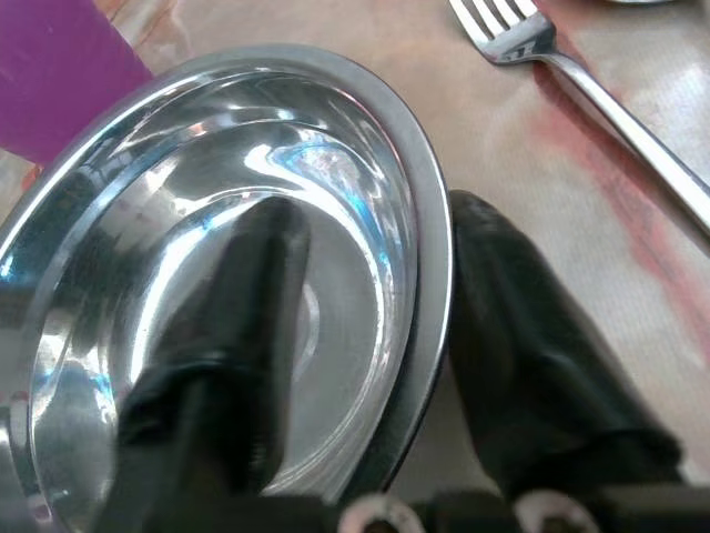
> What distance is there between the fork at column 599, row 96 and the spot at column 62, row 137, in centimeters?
roughly 17.0 centimeters
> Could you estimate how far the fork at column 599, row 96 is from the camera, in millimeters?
roughly 120 millimeters
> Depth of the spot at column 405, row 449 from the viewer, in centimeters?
roughly 6.5 centimeters
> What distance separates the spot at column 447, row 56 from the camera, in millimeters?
roughly 153 millimeters
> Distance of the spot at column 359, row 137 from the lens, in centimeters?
roughly 11.1 centimeters
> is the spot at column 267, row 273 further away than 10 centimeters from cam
no
